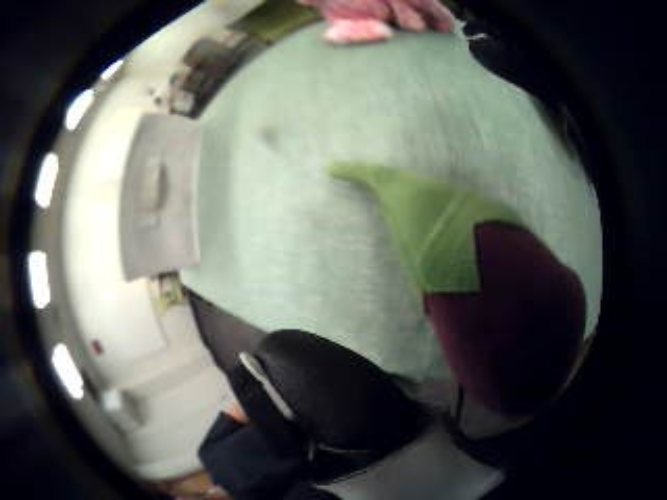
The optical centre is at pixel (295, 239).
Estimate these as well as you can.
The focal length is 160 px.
> What's the 3D distance the spot at pixel (x=384, y=136) to the spot at pixel (x=349, y=198)?
(A) 0.026 metres
(B) 0.052 metres
(C) 0.105 metres
(D) 0.013 metres
B
> Checking: how far is the spot at pixel (x=294, y=184) from my camera right now?
(A) 0.338 metres
(B) 0.089 metres
(C) 0.139 metres
(D) 0.217 metres
C
> how far between the spot at pixel (x=369, y=307) and the spot at pixel (x=294, y=184)
(A) 0.251 metres
(B) 0.027 metres
(C) 0.056 metres
(D) 0.119 metres
D
> Does the spot at pixel (x=349, y=198) sit beyond the 0.18 metres mark from the camera?
(A) No
(B) Yes
A
> Which of these is closer to the viewer: the spot at pixel (x=184, y=151) or the spot at pixel (x=369, y=307)?
(A) the spot at pixel (x=369, y=307)
(B) the spot at pixel (x=184, y=151)
A
> Which is nearer to us in this shot, the spot at pixel (x=384, y=332) or the spot at pixel (x=265, y=278)?
(A) the spot at pixel (x=265, y=278)
(B) the spot at pixel (x=384, y=332)
B
> Let me know the depth of the spot at pixel (x=384, y=136).
(A) 0.091 metres
(B) 0.757 metres
(C) 0.373 metres
(D) 0.184 metres
A
